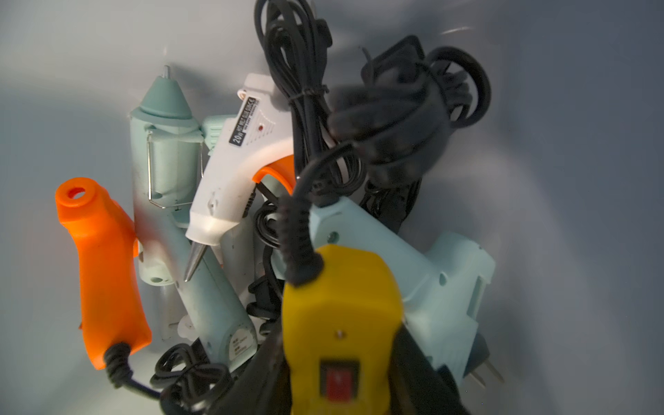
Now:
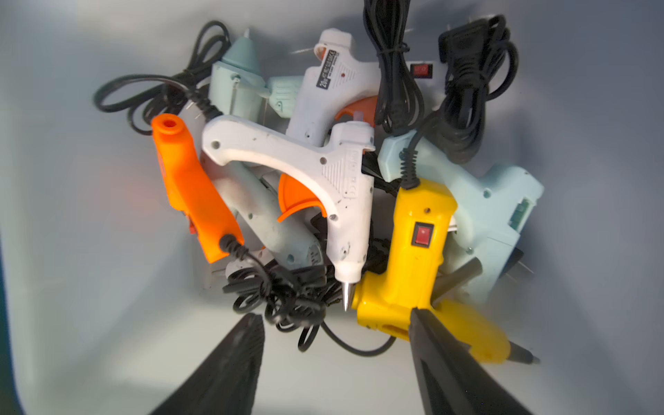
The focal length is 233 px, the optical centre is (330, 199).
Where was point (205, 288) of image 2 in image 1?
[164, 339]
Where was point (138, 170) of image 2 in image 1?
hidden
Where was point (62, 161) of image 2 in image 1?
out of view
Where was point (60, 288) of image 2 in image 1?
out of view
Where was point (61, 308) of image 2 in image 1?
out of view
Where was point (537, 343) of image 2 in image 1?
out of view
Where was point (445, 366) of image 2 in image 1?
on the gripper
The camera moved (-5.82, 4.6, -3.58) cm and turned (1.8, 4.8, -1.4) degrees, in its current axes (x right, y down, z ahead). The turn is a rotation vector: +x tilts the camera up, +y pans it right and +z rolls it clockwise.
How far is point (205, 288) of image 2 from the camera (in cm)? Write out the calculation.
Same point in image 1: (164, 339)
Lens distortion: small, but non-square pixels can throw off triangulation
Depth ≈ 26.4 cm
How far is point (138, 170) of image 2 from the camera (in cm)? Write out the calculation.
Same point in image 1: hidden, so can't triangulate
Depth ≈ 22.2 cm
